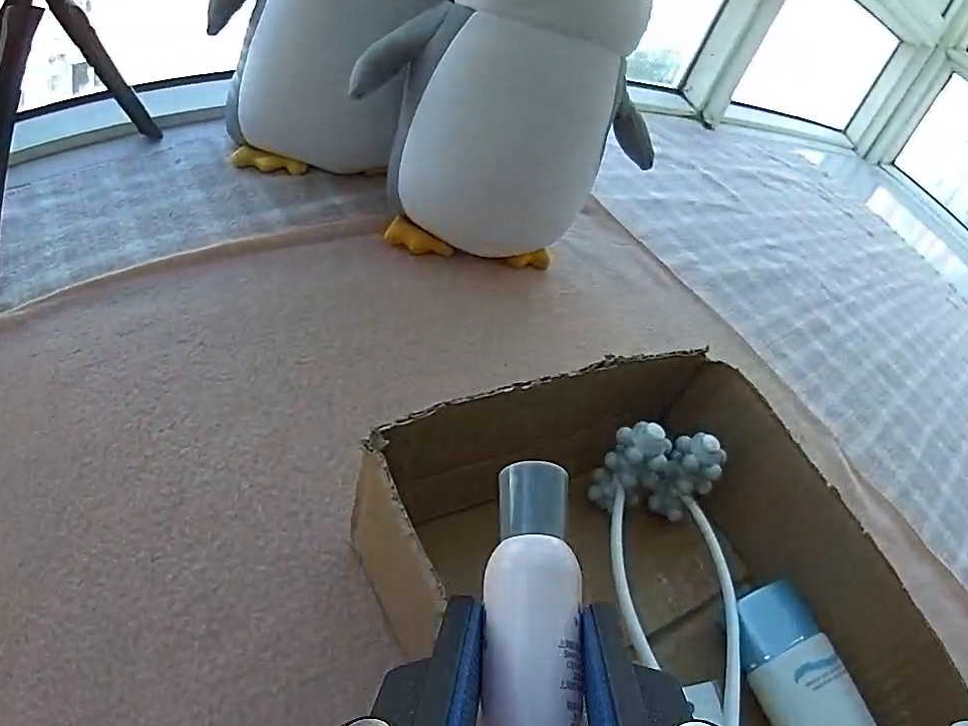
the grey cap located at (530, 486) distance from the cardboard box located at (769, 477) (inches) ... 6.6
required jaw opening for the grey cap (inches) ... 0.6
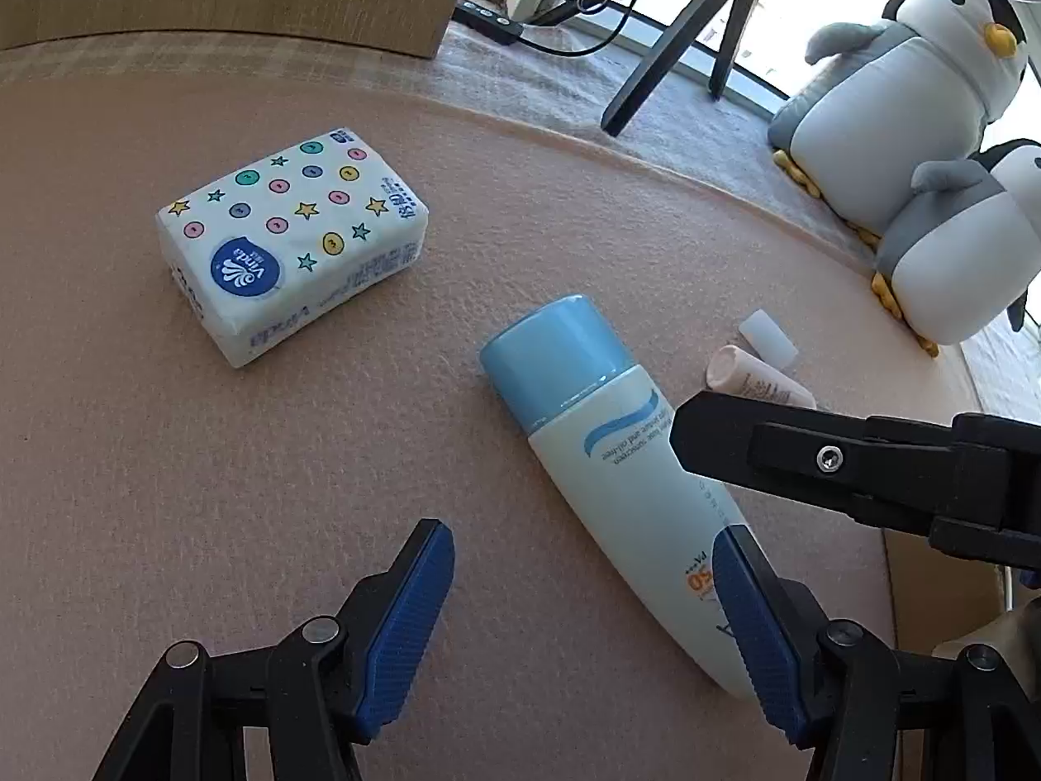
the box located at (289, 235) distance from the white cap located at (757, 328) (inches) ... 7.9
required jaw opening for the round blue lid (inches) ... 1.6
